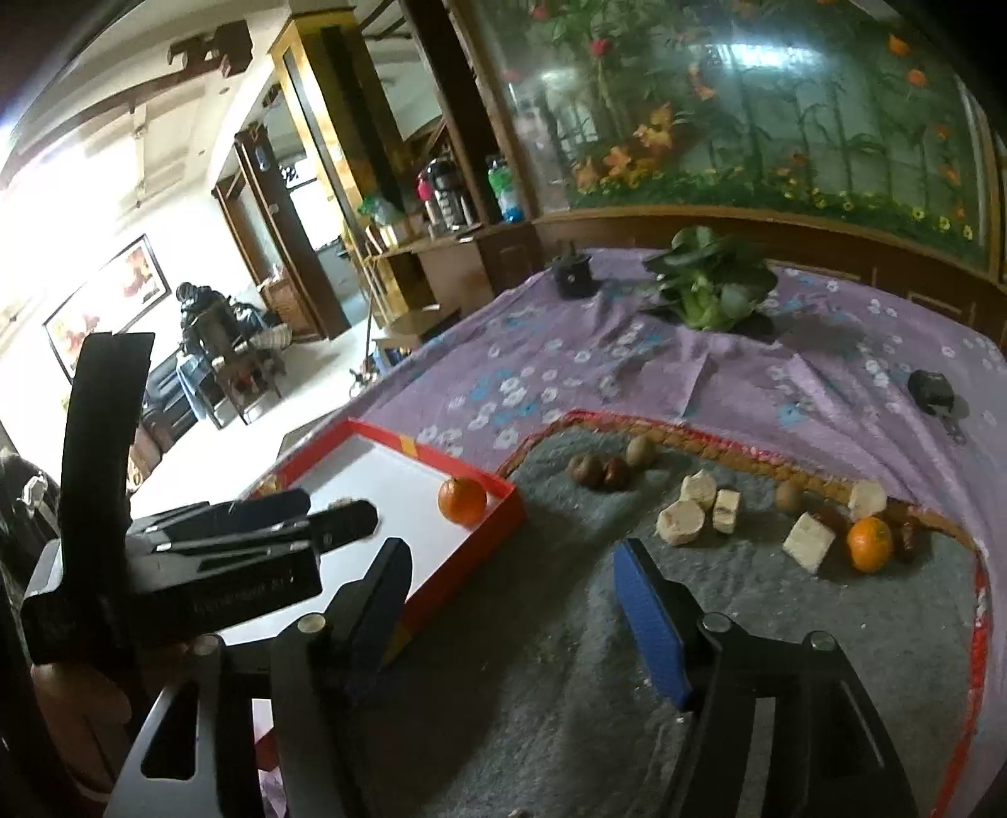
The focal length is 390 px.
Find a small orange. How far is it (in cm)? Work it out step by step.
Pixel: (459, 498)
Edge pixels: (457, 524), (466, 477)
Size in the image = sqrt((466 - 457)**2 + (524 - 477)**2) = 48 px
Actual size ~ 3.3 cm
Depth = focal length * actual size / size in the image = 390 * 3.3 / 48 = 26.8 cm
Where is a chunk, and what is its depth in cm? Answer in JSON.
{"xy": [809, 540], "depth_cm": 16.4}
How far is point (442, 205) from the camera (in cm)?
161.1
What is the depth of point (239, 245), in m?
3.36
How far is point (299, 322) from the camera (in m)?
3.61
